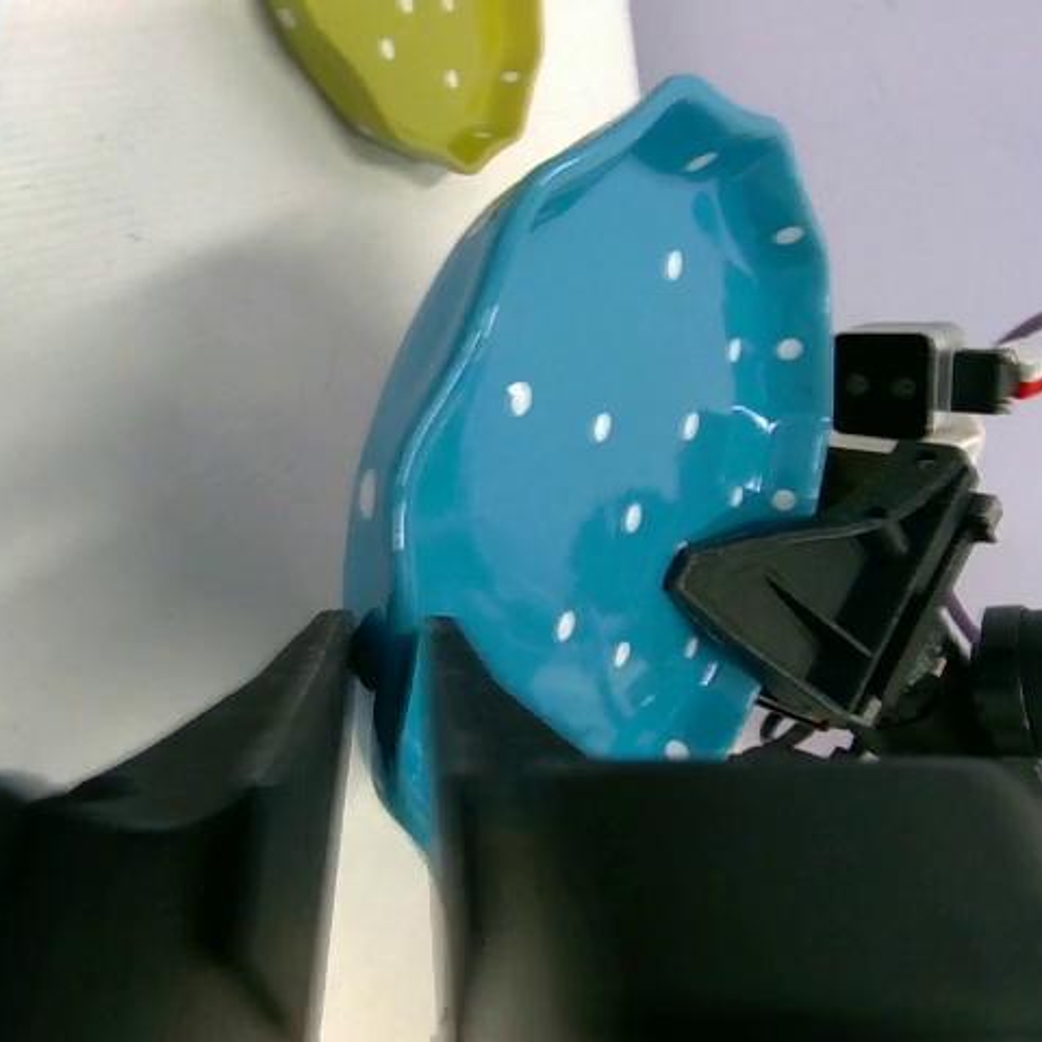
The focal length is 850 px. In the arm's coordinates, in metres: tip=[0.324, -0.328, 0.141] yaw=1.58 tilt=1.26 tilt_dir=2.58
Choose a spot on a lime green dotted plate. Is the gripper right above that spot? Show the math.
Lime green dotted plate: at (433, 77)
Going straight down, the gripper lands at: (9, 613)
Offset right in the picture ~ 0.158 m
Offset up in the picture ~ 0.209 m
Picture right, in the arm's axes = (cos(yaw), sin(yaw)) = (cos(1.58), sin(1.58)) = (-0.009, 1.000)
Picture up, in the arm's axes = (-sin(yaw), cos(yaw)) = (-1.000, -0.009)
Move = offset right * picture right + offset up * picture up = 0.158 * (-0.009, 1.000) + 0.209 * (-1.000, -0.009) = (-0.210, 0.156) m
Goal = tip + move = (0.324, -0.328) + (-0.210, 0.156) = (0.114, -0.172) m
Distance to move = sqrt((-0.210)**2 + 0.156**2) = 0.262 m
Lined up (within 0.02 m)? 0.262 >= 0.02, so no
